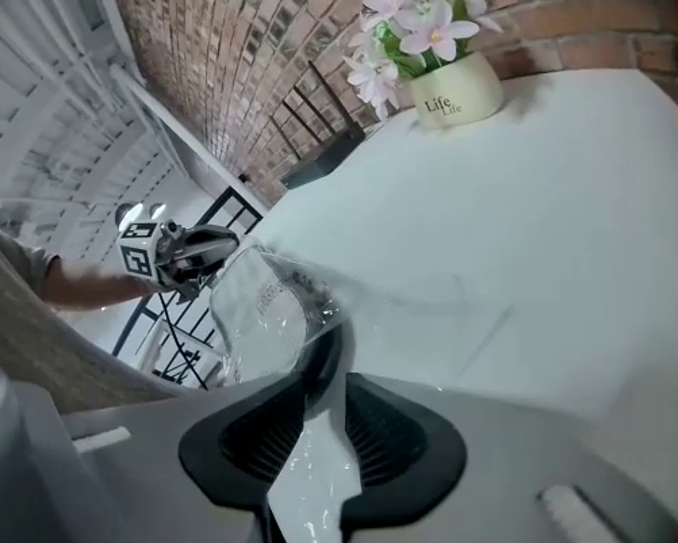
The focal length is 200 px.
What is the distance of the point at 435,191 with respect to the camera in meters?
0.175

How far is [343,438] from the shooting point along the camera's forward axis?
0.305ft

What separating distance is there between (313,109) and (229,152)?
4.212ft

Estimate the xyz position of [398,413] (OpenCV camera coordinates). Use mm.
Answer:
(23, 53, 67)

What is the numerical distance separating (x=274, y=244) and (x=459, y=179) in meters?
0.310

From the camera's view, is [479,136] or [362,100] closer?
[479,136]

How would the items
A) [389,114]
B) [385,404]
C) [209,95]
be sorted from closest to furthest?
[385,404]
[389,114]
[209,95]

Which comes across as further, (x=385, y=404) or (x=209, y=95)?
(x=209, y=95)

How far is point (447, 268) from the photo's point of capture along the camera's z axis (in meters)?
0.122

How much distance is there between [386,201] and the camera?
21.6cm

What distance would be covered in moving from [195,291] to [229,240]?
0.401 ft

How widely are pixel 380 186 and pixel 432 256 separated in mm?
148

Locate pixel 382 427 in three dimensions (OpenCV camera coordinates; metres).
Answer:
(0.019, 0.064, 0.072)

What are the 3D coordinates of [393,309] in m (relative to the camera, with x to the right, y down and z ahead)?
(0.035, 0.024, 0.129)

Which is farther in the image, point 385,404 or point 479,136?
point 479,136

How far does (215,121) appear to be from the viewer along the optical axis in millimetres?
1044

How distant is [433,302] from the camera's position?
0.374 ft

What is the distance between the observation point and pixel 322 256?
0.227 metres

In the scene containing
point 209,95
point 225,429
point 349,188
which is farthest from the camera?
point 209,95

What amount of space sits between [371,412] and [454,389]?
40 mm

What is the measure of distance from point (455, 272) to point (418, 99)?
0.885 ft

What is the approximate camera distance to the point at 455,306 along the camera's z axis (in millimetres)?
104

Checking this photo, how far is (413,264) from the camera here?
0.141 meters
